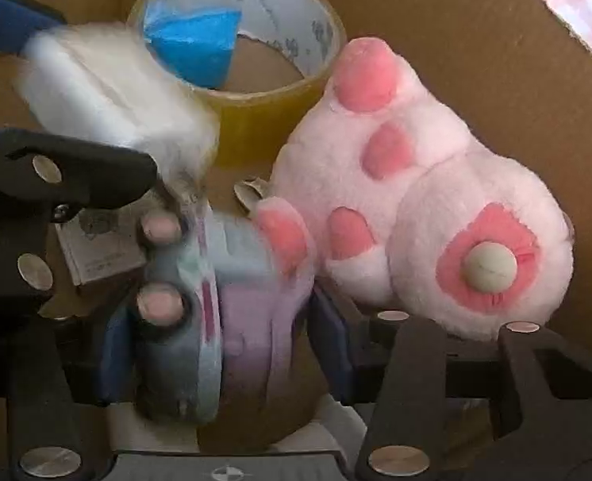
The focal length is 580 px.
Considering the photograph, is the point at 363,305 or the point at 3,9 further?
the point at 363,305

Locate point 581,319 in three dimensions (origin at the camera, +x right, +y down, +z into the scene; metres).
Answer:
(0.096, 0.029, 0.183)

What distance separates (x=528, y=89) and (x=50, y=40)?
0.489ft

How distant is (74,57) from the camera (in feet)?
0.50

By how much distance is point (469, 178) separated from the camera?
16.4 cm

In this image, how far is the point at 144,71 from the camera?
165mm

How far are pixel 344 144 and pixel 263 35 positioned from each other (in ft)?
0.37

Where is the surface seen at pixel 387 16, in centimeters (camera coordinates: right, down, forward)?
(3.8, -8.9, 22.5)

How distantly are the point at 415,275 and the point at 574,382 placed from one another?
8.7 centimetres

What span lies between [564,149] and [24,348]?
16.0 cm

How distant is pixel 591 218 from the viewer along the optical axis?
17.0cm

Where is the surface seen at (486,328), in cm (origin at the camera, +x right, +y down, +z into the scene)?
(5.4, 2.6, 16.2)

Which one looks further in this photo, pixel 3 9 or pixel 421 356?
pixel 3 9

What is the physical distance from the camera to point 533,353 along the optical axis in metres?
0.09

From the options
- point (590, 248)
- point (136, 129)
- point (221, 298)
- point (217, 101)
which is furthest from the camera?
point (217, 101)

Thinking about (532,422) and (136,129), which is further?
(136,129)

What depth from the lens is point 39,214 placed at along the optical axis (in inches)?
3.93

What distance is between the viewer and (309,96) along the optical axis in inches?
8.54

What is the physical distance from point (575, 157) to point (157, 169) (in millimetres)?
125

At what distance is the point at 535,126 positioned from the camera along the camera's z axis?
7.05 inches

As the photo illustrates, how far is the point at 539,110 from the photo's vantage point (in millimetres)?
176

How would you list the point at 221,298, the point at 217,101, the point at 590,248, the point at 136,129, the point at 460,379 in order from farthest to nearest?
the point at 217,101
the point at 590,248
the point at 136,129
the point at 221,298
the point at 460,379
